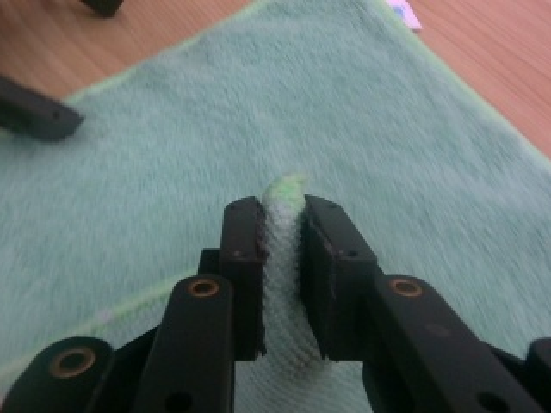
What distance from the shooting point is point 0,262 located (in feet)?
0.471

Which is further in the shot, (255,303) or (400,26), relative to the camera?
(400,26)

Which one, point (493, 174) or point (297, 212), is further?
point (493, 174)

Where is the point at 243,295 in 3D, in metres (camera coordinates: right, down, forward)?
(-0.007, 0.018, 0.077)

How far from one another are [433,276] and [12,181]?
0.184 metres

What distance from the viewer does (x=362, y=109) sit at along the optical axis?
0.183m

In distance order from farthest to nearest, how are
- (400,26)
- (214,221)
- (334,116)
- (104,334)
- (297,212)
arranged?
1. (400,26)
2. (334,116)
3. (214,221)
4. (104,334)
5. (297,212)

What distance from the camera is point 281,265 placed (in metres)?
0.098

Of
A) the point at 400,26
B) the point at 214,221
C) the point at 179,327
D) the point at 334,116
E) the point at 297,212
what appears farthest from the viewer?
the point at 400,26

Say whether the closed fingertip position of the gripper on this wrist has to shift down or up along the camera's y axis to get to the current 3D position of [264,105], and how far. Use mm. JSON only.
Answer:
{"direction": "up", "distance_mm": 57}

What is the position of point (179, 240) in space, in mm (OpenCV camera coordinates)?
(-40, 14, 152)

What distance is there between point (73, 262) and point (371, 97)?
15.5 centimetres

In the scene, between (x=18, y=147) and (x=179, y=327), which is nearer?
(x=179, y=327)

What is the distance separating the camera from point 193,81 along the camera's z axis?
18.4 centimetres

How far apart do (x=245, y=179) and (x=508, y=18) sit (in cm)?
17.4

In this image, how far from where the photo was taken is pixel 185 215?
15.6 cm

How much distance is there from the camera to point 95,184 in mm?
160

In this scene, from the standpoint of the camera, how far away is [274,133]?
0.175m

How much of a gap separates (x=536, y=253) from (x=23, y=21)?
276 mm

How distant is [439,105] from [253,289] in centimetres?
15.2

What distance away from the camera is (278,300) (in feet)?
0.315

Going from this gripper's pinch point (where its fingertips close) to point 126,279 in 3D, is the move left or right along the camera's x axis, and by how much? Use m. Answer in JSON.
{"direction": "left", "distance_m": 0.059}

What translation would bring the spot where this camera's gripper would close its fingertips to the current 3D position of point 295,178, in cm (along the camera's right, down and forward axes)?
(0.8, -2.1, 5.4)

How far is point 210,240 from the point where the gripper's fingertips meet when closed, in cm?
4.9

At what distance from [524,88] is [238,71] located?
14.2 centimetres

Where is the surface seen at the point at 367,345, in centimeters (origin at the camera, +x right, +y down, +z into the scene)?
(1.8, 2.8, 7.6)

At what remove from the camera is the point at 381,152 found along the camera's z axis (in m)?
0.174
